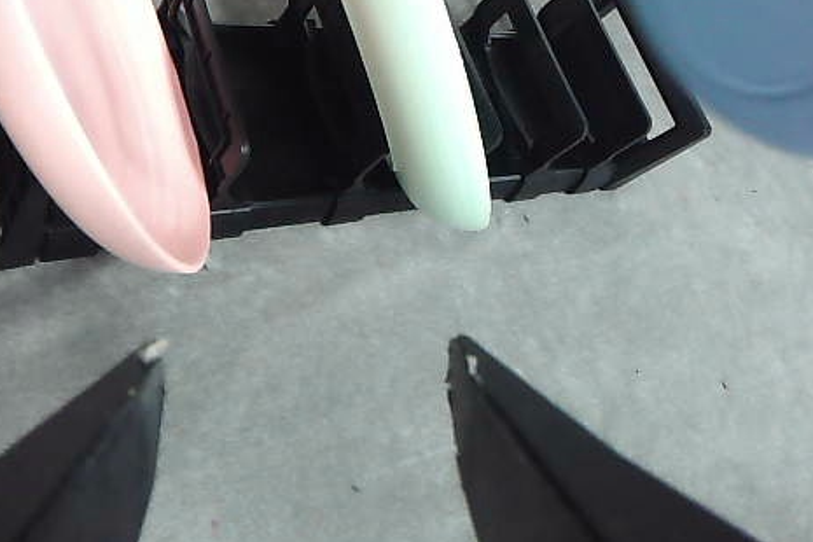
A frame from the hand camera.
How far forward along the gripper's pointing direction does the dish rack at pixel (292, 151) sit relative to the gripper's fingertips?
285 millimeters
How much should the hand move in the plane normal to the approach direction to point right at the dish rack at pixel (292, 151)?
Left 9 millimeters and down 62 millimeters
